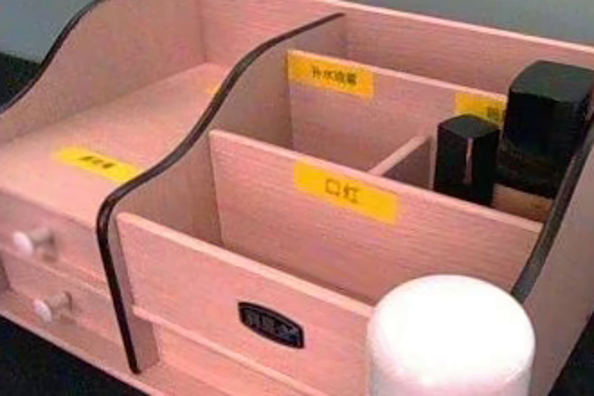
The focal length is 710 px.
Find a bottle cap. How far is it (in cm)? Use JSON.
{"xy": [450, 337], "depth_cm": 15.5}
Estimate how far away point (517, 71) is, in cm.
34.8
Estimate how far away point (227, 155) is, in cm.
31.6
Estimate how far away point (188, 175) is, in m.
0.31
